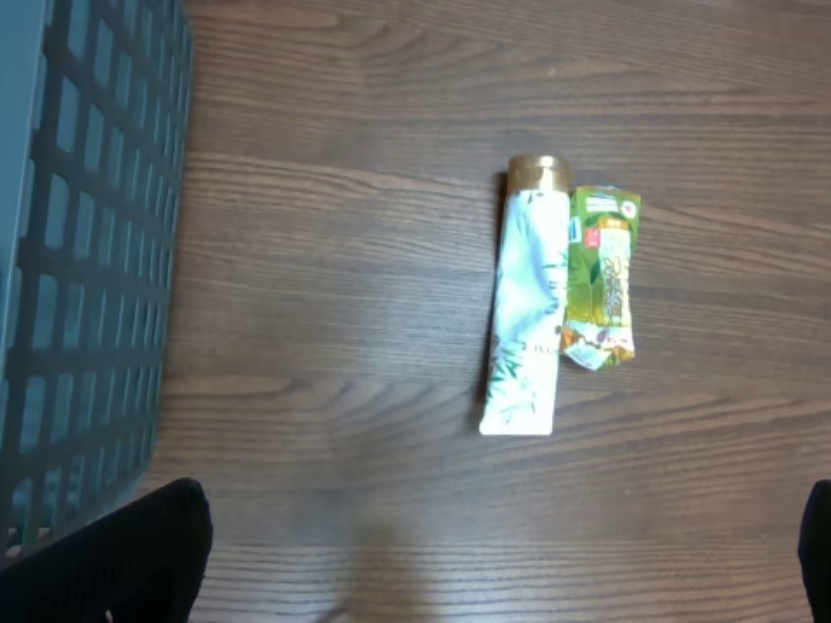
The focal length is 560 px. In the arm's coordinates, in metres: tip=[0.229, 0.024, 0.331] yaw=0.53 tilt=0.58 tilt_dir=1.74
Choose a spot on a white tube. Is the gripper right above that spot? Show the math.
White tube: at (530, 295)
Where the gripper would land: (391, 394)
Error right in the picture ≈ 0.098 m
Error up in the picture ≈ 0.075 m
Picture right, in the arm's axes = (cos(yaw), sin(yaw)) = (cos(0.53), sin(0.53)) = (0.863, 0.506)
Picture up, in the arm's axes = (-sin(yaw), cos(yaw)) = (-0.506, 0.863)
Move = error right × picture right + error up × picture up = 0.098 × (0.863, 0.506) + 0.075 × (-0.506, 0.863) = (0.047, 0.114) m
Goal = tip + move = (0.229, 0.024) + (0.047, 0.114) = (0.276, 0.138) m
Distance to move = √(0.047² + 0.114²) = 0.123 m
Lined up (within 0.02 m)? 0.123 ≥ 0.02, so no
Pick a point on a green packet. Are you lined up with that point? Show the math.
Green packet: at (599, 346)
Where the gripper would land: (391, 394)
Error right in the picture ≈ 0.149 m
Error up in the picture ≈ 0.037 m
Picture right, in the arm's axes = (cos(yaw), sin(yaw)) = (cos(0.53), sin(0.53)) = (0.863, 0.506)
Picture up, in the arm's axes = (-sin(yaw), cos(yaw)) = (-0.506, 0.863)
Move = error right × picture right + error up × picture up = 0.149 × (0.863, 0.506) + 0.037 × (-0.506, 0.863) = (0.110, 0.107) m
Goal = tip + move = (0.229, 0.024) + (0.110, 0.107) = (0.339, 0.131) m
Distance to move = √(0.110² + 0.107²) = 0.153 m
Lined up (within 0.02 m)? 0.153 ≥ 0.02, so no
